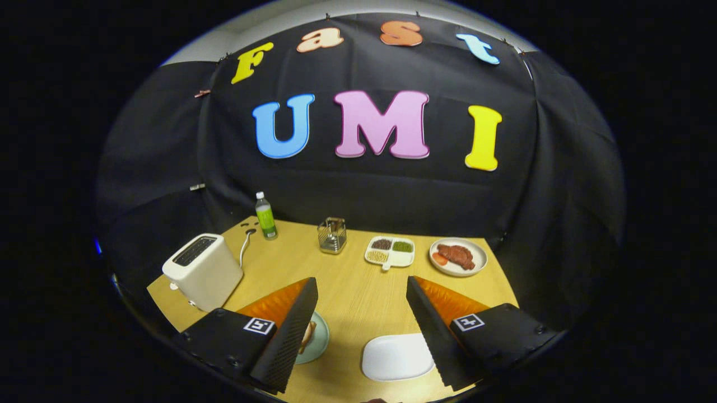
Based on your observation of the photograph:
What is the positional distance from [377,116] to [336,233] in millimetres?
520

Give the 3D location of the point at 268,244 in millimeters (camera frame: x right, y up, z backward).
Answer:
(-386, -167, -662)

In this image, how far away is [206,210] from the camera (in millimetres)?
891

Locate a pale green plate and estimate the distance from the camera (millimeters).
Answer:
(316, 337), 284 millimeters

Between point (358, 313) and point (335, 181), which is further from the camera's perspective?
point (335, 181)

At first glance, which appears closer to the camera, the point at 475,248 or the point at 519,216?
the point at 475,248

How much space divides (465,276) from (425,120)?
643 millimetres

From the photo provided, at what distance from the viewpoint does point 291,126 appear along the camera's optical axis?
2.247 feet

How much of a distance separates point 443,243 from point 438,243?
2.6 cm

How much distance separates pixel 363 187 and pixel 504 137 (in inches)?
27.33

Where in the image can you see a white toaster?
(203, 271)

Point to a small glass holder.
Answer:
[332, 235]

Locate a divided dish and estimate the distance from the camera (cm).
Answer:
[390, 252], 59.3 cm

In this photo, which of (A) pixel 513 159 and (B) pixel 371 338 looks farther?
(A) pixel 513 159

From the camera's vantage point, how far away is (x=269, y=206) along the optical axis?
67.2 centimetres

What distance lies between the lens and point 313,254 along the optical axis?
61.0 centimetres

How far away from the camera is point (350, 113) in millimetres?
628

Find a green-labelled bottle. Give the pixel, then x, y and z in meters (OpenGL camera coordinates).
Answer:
(265, 216), at (-0.385, -0.033, -0.654)

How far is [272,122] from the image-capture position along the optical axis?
686 mm

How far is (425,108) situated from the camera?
57.8 cm

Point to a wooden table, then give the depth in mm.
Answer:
[358,291], 445 mm

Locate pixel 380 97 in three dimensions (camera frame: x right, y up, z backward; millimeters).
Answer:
(64, 495, -583)

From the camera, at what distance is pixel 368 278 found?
49.5 centimetres
